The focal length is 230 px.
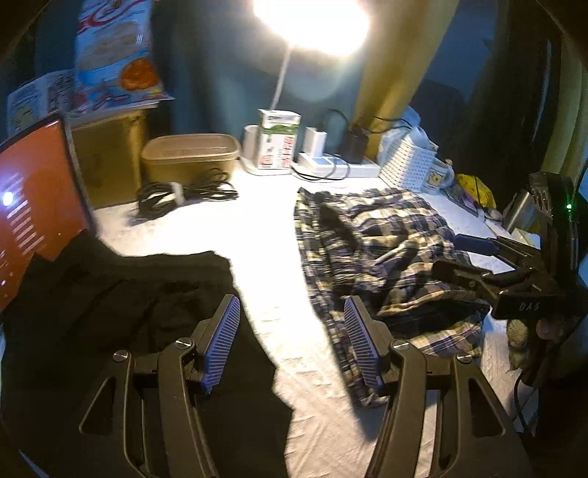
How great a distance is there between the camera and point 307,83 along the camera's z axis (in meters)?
0.330

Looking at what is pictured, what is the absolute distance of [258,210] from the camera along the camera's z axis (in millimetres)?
309

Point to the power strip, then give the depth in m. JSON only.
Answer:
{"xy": [331, 166], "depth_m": 0.425}

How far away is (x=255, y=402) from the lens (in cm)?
12.2

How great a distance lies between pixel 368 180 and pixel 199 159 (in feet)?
1.167

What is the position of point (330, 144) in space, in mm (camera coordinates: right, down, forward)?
(81, -210, 445)

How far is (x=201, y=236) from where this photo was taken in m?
0.250

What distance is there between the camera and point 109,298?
13.7 centimetres

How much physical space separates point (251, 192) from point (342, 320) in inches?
9.50

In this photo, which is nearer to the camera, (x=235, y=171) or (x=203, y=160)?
(x=203, y=160)

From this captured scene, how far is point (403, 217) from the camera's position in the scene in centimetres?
26.4

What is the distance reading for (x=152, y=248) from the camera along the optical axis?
21.8cm

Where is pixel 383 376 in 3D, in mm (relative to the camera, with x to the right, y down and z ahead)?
(31, 46, 63)

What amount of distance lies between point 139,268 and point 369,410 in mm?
233

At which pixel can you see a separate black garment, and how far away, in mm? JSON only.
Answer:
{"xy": [129, 313], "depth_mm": 138}

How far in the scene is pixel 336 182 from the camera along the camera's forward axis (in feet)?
1.410

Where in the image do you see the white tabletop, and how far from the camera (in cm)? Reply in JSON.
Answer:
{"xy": [265, 228], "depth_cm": 28.4}

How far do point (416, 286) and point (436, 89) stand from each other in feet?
2.099

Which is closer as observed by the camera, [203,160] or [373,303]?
[373,303]
